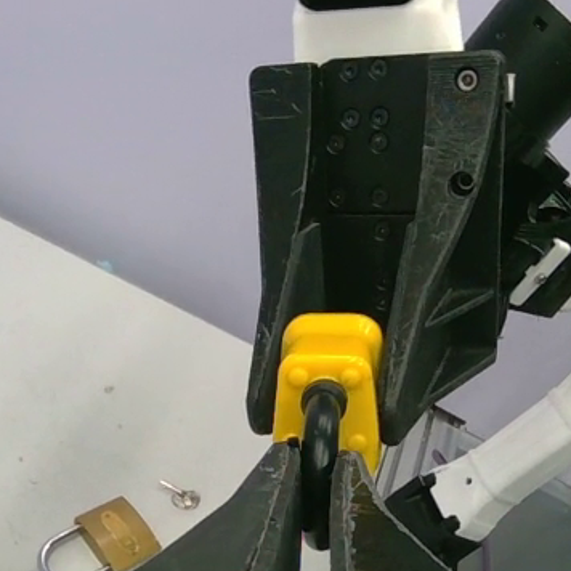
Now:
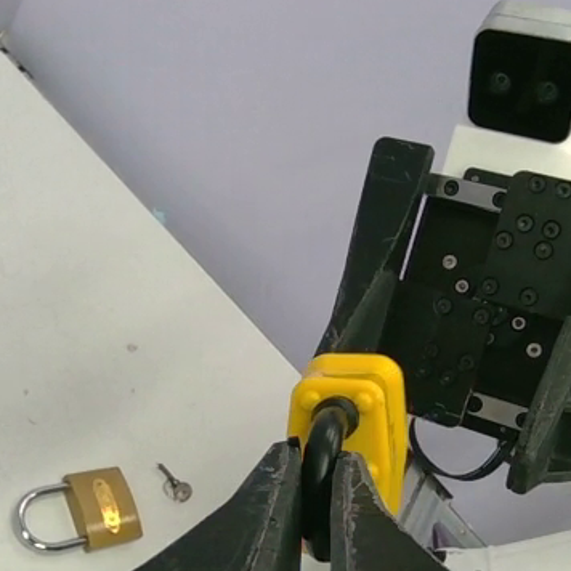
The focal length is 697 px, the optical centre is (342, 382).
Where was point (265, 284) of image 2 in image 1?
[221, 290]
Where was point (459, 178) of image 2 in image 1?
moved
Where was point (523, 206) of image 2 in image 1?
moved
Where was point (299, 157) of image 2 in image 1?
[201, 164]
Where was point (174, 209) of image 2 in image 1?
[116, 253]
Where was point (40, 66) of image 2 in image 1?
out of view
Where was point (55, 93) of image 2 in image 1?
out of view
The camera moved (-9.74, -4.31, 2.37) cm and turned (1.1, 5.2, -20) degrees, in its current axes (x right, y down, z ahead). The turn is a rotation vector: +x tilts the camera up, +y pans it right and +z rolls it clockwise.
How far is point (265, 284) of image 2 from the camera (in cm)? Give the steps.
Same point in image 1: (221, 290)
Lens distortion: small
With the camera's turn undone = (221, 290) rotated by (-1.1, -5.2, 20) degrees = (194, 254)
Parallax in x = 194 − 265 = -71 px
Pixels from centre = 194 − 342 = -148 px
Depth = (focal length × move right − pixels from centre × move ahead) ÷ parallax = (697 × (-9.74) − (-148) × 2.37) ÷ (-71) = (-6788.78 − (-350.76)) ÷ (-71) = -6438.02 ÷ (-71) = 90.7 cm
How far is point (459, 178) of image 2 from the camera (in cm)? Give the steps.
Same point in image 1: it moved, so can't triangulate
Depth ≈ 26.8 cm
